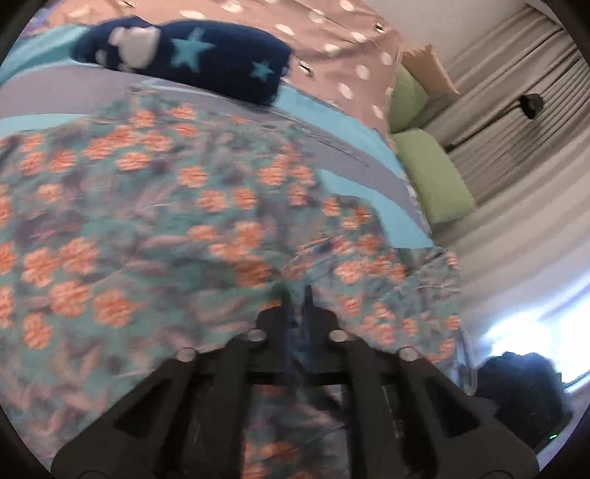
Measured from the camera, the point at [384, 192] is 13 inches away.
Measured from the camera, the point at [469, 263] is 37 inches away.
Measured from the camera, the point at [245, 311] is 5 inches away.
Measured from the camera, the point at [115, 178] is 4 inches away.
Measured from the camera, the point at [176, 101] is 6 inches away.
